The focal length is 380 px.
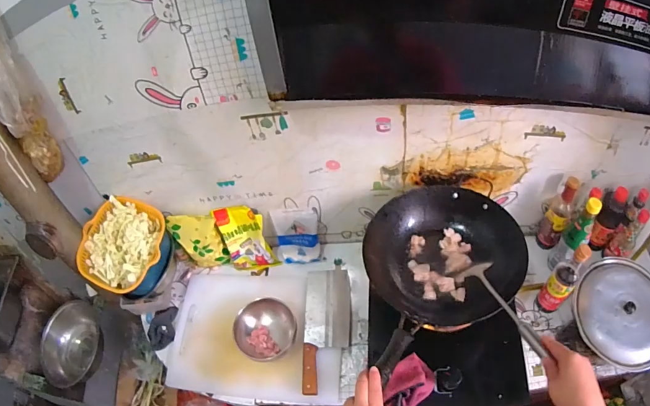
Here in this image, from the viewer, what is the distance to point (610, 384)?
90.5 centimetres

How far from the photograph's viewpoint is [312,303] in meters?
0.894

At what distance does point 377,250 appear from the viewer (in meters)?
0.705

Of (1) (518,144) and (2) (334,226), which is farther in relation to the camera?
(2) (334,226)

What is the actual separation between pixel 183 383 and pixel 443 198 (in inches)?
30.07

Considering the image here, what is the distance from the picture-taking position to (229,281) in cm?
96.6

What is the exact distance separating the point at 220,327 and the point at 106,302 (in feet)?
2.939

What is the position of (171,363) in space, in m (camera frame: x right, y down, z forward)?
(-0.415, 0.390, 0.873)

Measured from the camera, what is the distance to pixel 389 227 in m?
0.771

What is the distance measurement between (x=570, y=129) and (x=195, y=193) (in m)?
0.866

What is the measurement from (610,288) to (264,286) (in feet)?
2.776

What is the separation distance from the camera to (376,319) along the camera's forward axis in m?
0.777

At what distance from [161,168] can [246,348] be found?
462mm

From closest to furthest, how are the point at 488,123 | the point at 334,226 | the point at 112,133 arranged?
the point at 488,123 < the point at 112,133 < the point at 334,226

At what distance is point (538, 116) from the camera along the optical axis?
26.26 inches

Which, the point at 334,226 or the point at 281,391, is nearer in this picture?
the point at 281,391

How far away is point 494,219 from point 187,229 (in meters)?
0.729

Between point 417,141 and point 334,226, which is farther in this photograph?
point 334,226

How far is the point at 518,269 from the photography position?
60.7 centimetres

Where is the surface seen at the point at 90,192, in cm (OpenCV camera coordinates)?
(-66.8, -5.5, 93.6)

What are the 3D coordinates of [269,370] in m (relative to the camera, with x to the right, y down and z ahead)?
(-0.136, 0.370, 0.800)

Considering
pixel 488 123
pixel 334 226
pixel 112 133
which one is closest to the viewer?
pixel 488 123

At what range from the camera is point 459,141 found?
0.745 meters
